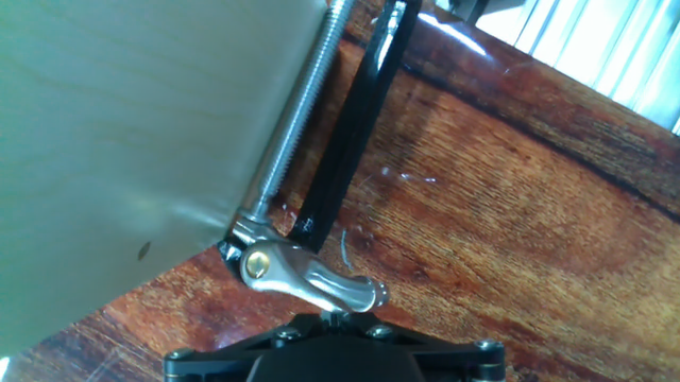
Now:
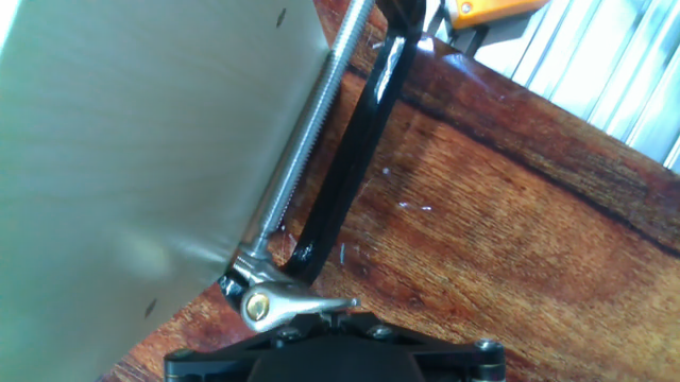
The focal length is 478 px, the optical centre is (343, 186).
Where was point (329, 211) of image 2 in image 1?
[331, 182]
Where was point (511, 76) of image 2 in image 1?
[514, 43]
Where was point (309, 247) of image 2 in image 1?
[310, 219]
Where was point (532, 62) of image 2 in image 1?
[536, 28]
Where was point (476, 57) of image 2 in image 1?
[478, 25]
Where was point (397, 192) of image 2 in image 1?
[400, 164]
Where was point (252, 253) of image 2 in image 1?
[251, 216]
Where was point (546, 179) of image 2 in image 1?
[551, 148]
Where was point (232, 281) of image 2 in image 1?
[231, 247]
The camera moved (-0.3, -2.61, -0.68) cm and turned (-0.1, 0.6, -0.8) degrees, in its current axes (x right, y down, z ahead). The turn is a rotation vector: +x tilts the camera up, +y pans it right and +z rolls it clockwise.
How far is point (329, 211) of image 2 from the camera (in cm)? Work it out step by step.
Match in image 1: (331, 182)
Lens distortion: small
With the camera's turn undone = (331, 182) rotated by (0.1, -0.6, 0.8) degrees = (326, 181)
Disparity in y = 181 - 211 = -30 px
Pixels from centre = 181 - 186 = -5 px
Depth = (focal length × move down - pixels from centre × move ahead) / disparity = (478 × (-2.61) - (-5) × (-0.68)) / (-30) = (-1247.58 - 3.4) / (-30) = -1250.98 / (-30) = 41.7 cm
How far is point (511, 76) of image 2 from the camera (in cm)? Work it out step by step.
Match in image 1: (514, 43)
Lens distortion: small
With the camera's turn undone = (514, 43) rotated by (0.1, -0.6, 0.8) degrees = (510, 45)
Disparity in y = 45 - 76 = -31 px
Pixels from centre = 45 - 186 = -141 px
Depth = (focal length × move down - pixels from centre × move ahead) / disparity = (478 × (-2.61) - (-141) × (-0.68)) / (-31) = (-1247.58 - 95.88) / (-31) = -1343.46 / (-31) = 43.3 cm
